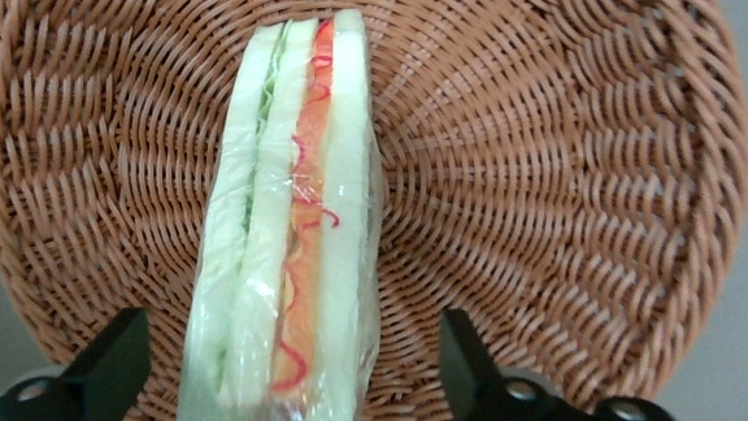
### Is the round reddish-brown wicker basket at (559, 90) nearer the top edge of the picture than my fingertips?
yes

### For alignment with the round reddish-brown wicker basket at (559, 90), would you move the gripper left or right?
right

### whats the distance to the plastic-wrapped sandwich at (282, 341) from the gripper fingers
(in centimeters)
2.8 cm

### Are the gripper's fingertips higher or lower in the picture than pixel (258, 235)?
lower

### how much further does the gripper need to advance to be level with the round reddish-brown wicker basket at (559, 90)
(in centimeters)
6.0 cm

